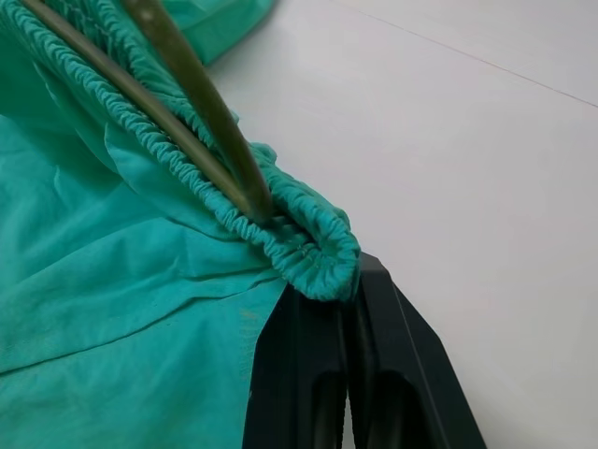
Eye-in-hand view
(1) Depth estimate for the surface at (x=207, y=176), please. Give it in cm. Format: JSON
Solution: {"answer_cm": 7.7}
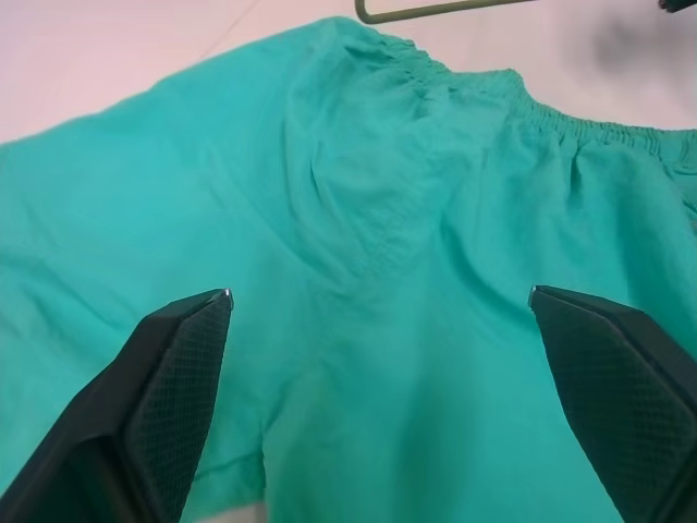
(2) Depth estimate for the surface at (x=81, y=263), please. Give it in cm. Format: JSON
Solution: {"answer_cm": 20.1}
